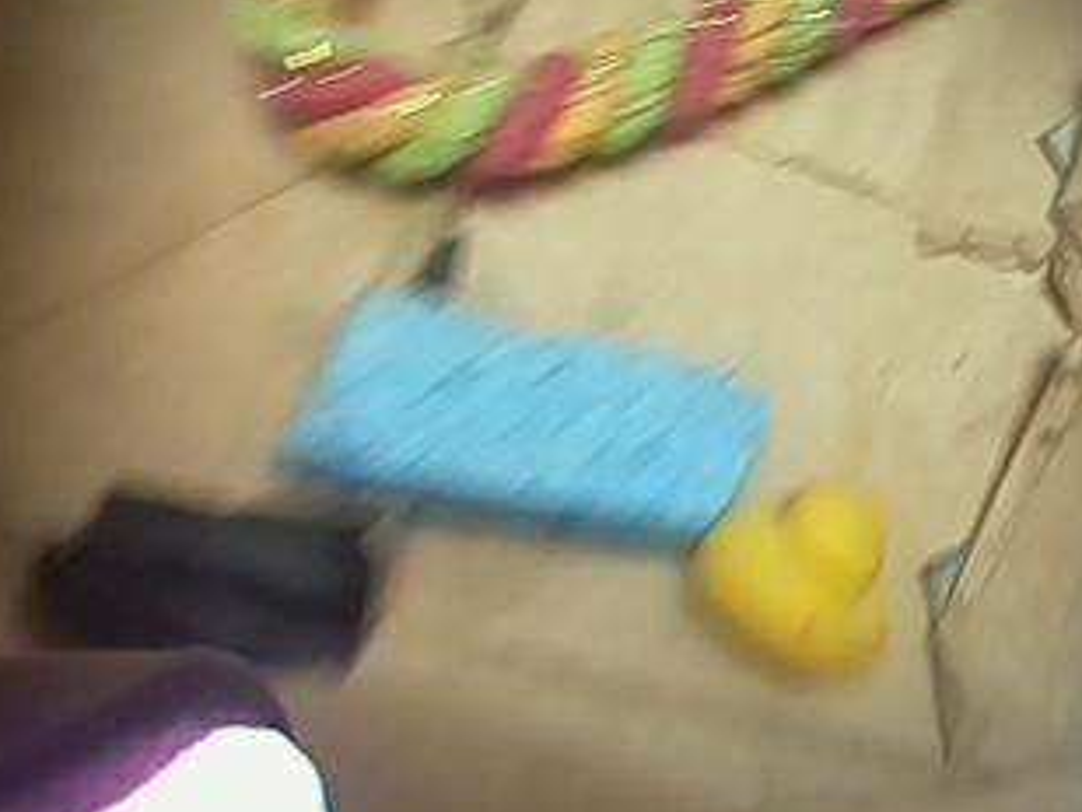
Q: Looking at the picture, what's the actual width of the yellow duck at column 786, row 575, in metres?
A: 0.028 m
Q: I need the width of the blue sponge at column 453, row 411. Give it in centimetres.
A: 2.9 cm
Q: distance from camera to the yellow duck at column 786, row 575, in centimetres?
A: 17.8 cm
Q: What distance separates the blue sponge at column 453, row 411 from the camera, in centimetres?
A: 17.2 cm
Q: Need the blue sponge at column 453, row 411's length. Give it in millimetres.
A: 65 mm
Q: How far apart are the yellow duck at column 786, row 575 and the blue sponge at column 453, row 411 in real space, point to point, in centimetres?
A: 5.7 cm
